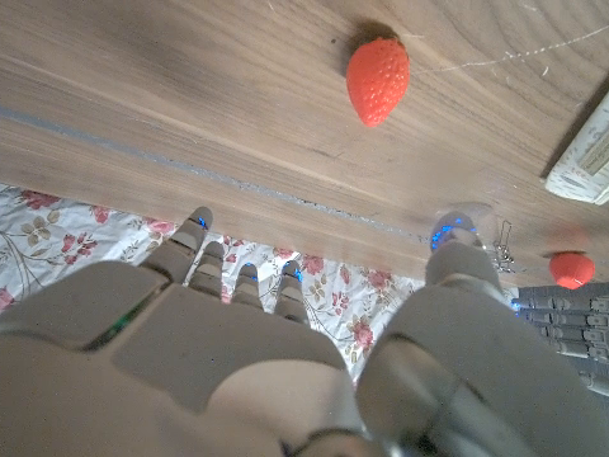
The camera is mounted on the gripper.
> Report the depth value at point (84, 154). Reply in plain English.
From where the picture was taken, point (84, 154) is about 0.336 m away.
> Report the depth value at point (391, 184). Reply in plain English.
From where the picture was taken, point (391, 184) is about 0.365 m away.
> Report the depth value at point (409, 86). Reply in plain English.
From where the picture was taken, point (409, 86) is about 0.227 m away.
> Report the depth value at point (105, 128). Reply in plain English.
From where the picture was taken, point (105, 128) is about 0.288 m away.
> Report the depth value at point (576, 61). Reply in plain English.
From where the picture was taken, point (576, 61) is about 0.204 m away.
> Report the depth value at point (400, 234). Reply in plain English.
From where the picture was taken, point (400, 234) is about 0.528 m away.
